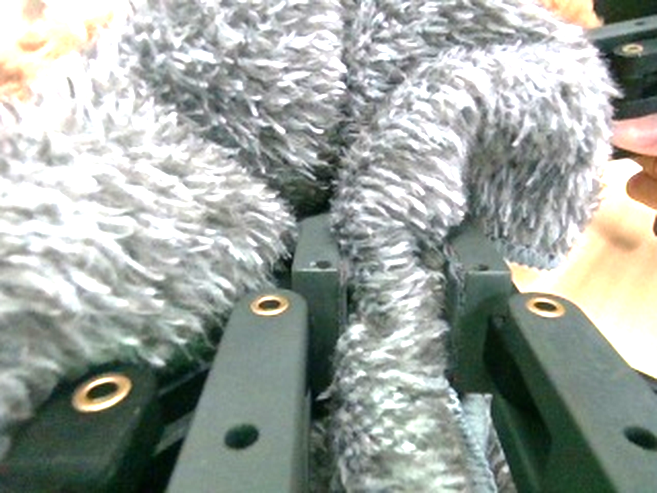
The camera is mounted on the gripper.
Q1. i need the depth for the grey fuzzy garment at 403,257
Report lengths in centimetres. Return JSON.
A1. {"estimate_cm": 8.8}

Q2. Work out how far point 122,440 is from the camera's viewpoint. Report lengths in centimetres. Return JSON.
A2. {"estimate_cm": 5.4}

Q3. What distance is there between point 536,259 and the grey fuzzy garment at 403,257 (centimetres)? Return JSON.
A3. {"estimate_cm": 4.3}

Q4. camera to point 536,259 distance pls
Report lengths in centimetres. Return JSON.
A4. {"estimate_cm": 10.9}

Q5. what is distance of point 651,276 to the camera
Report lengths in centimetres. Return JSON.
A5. {"estimate_cm": 21.8}

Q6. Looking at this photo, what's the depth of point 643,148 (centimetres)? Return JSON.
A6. {"estimate_cm": 14.4}

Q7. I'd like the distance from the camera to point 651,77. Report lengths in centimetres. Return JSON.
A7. {"estimate_cm": 12.9}

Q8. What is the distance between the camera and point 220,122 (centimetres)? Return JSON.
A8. {"estimate_cm": 10.7}

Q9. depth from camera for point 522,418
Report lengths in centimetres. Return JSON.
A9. {"estimate_cm": 7.0}

